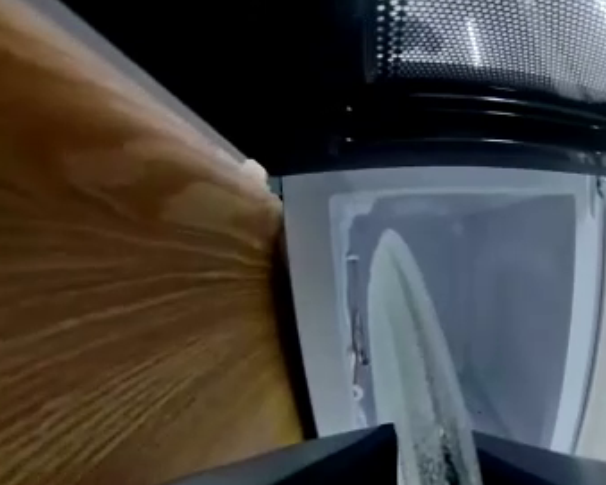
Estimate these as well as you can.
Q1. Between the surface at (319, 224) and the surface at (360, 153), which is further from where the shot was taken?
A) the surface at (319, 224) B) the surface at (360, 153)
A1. A

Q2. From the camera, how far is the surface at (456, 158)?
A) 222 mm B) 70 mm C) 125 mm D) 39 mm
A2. C

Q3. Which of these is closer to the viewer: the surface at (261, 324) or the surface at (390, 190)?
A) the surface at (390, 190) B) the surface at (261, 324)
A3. A

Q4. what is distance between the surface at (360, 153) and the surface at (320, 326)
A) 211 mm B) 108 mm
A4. B

